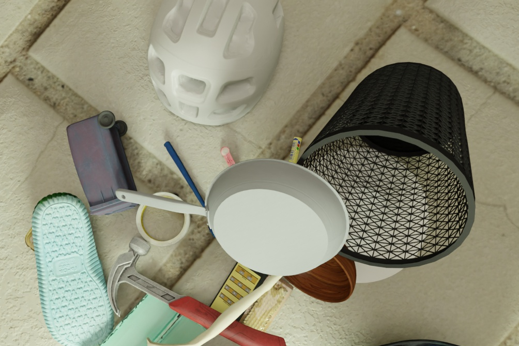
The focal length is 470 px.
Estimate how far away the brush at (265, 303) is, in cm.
79.0
